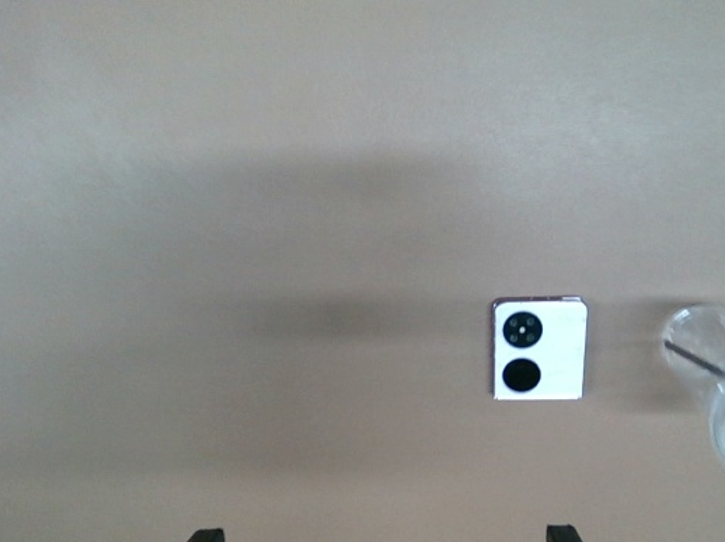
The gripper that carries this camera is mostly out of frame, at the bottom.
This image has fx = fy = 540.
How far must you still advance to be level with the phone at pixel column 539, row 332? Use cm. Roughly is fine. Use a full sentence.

The remaining forward travel before the fingers are even with the phone at pixel column 539, row 332 is 29 cm.

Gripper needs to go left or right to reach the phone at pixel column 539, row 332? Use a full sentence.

The lateral correction needed for the phone at pixel column 539, row 332 is to the right.

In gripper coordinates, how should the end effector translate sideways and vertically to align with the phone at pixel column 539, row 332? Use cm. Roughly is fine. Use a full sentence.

The in-plane displacement from the gripper axis to the phone at pixel column 539, row 332 amounts to 11 cm to the right and 3 cm up.

